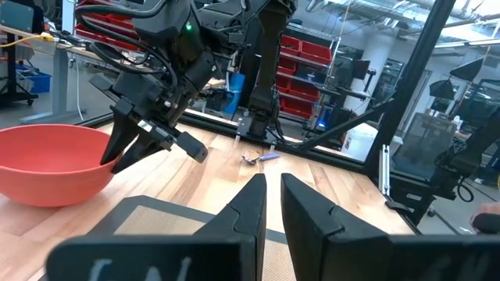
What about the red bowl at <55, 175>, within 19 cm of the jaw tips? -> nope
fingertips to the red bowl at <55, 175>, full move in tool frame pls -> 22.9 cm left, 7.3 cm down and 15.2 cm forward
